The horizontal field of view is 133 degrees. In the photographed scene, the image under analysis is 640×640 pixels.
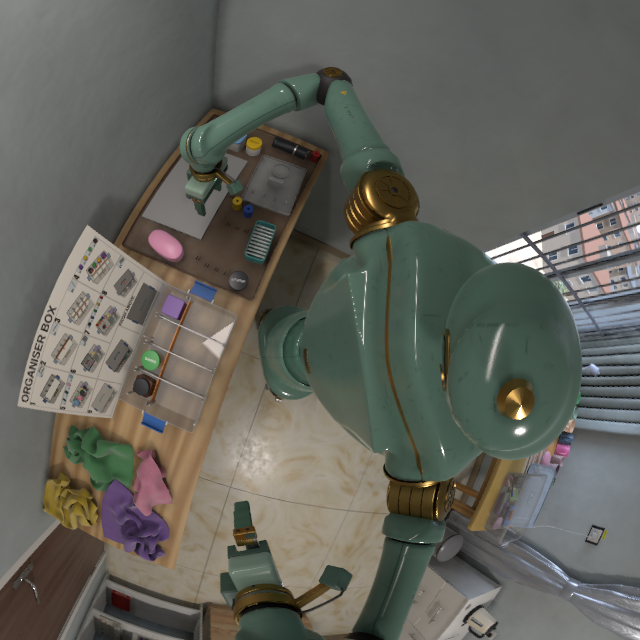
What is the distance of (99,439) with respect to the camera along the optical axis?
0.559 metres

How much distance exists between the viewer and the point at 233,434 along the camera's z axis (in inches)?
55.92

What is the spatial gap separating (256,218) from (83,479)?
0.990 m

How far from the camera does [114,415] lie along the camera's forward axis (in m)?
0.595

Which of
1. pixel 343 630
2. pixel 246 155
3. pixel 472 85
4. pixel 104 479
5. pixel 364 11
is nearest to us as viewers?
pixel 364 11

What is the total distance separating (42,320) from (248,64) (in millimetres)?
891

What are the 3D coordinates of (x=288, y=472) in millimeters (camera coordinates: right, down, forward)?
(-189, 916, 1482)

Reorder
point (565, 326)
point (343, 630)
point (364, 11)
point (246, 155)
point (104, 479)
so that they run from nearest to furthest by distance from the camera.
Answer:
point (565, 326)
point (364, 11)
point (104, 479)
point (246, 155)
point (343, 630)

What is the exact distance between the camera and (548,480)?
1.074 metres

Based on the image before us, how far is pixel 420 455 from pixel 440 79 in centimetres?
84.0

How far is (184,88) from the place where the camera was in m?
0.541

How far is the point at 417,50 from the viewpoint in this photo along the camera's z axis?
417mm

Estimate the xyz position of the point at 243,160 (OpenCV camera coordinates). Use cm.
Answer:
(-24.8, -51.8, 77.1)

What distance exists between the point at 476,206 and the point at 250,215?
2.680 ft

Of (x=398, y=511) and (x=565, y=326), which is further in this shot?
(x=398, y=511)

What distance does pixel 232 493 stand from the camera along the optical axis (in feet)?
4.482

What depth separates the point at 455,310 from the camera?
195 millimetres

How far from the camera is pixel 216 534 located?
4.228 feet

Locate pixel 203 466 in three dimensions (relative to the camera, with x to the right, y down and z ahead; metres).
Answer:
(-0.671, 0.844, 1.342)

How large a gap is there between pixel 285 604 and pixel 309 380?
50.6 centimetres

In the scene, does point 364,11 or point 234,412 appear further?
point 234,412

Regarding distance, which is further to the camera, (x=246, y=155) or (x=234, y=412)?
(x=234, y=412)

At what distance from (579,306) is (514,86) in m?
1.303
